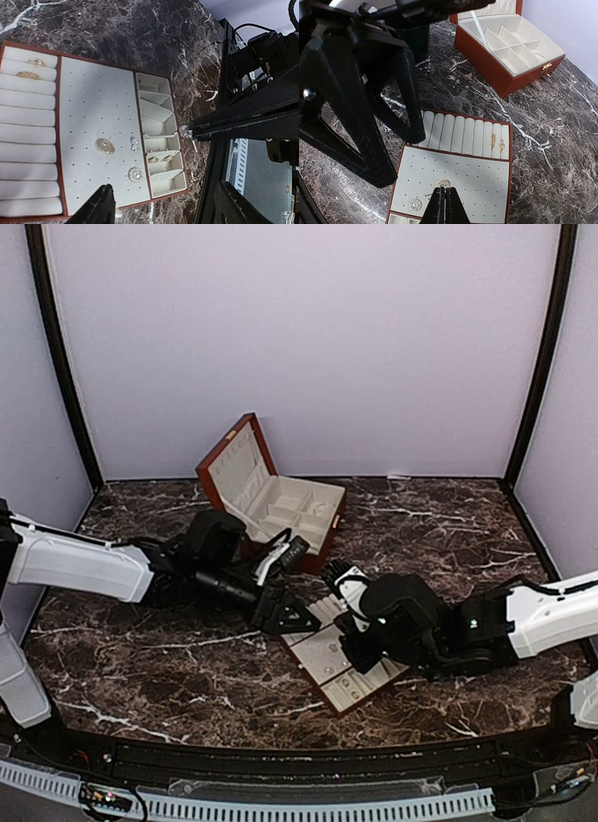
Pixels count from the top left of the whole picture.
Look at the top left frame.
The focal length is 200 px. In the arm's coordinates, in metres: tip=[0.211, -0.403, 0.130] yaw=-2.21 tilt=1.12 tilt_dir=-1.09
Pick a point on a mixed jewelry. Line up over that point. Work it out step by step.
Mixed jewelry: pixel (106, 146)
Going straight down, the gripper lands at: (93, 190)
Gap right in the picture ≈ 0.008 m
Gap up in the picture ≈ 0.042 m
Picture right, in the arm's axes = (cos(yaw), sin(yaw)) = (cos(-2.21), sin(-2.21)) = (-0.597, -0.803)
Picture up, in the arm's axes = (-sin(yaw), cos(yaw)) = (0.803, -0.597)
Move = gap right * picture right + gap up * picture up = 0.008 * (-0.597, -0.803) + 0.042 * (0.803, -0.597) = (0.029, -0.031) m
New position = tip + move = (0.211, -0.403) + (0.029, -0.031) = (0.240, -0.434) m
Length of the move = sqrt(0.029^2 + (-0.031)^2) = 0.042 m
Lined up before moving (within 0.02 m)? 0.042 >= 0.02, so no
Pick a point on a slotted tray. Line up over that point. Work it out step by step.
Slotted tray: pixel (90, 98)
Going straight down, the gripper lands at: (93, 190)
Gap right in the picture ≈ -0.013 m
Gap up in the picture ≈ 0.086 m
Picture right, in the arm's axes = (cos(yaw), sin(yaw)) = (cos(-2.21), sin(-2.21)) = (-0.597, -0.803)
Picture up, in the arm's axes = (-sin(yaw), cos(yaw)) = (0.803, -0.597)
Move = gap right * picture right + gap up * picture up = -0.013 * (-0.597, -0.803) + 0.086 * (0.803, -0.597) = (0.077, -0.041) m
New position = tip + move = (0.211, -0.403) + (0.077, -0.041) = (0.288, -0.444) m
Length of the move = sqrt(0.077^2 + (-0.041)^2) = 0.087 m
Lined up before moving (within 0.02 m)? 0.087 >= 0.02, so no
